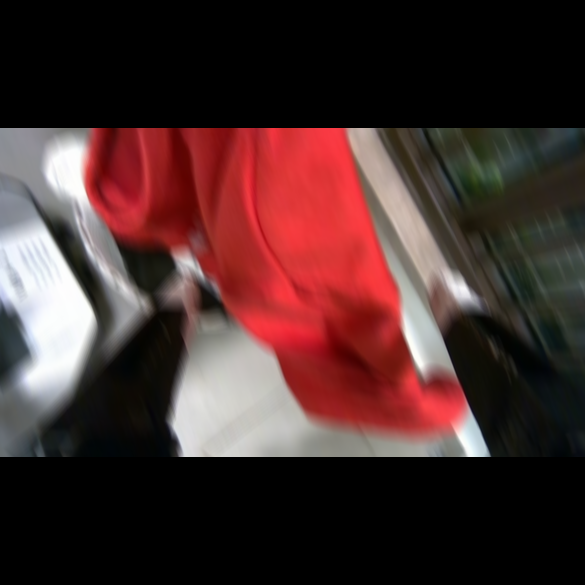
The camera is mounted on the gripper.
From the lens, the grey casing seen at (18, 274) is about forty-six centimetres away.
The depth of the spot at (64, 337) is forty-eight centimetres.
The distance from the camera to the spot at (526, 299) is sixty-six centimetres.
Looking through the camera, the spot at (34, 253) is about forty-seven centimetres away.
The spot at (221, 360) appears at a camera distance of seventy-two centimetres.
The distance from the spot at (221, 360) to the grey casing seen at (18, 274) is forty centimetres.
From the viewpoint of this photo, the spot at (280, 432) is seventy-five centimetres away.
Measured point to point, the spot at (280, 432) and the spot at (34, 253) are sixty-one centimetres apart.
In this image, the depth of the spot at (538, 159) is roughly fifty-four centimetres.
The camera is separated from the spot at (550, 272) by sixty-one centimetres.
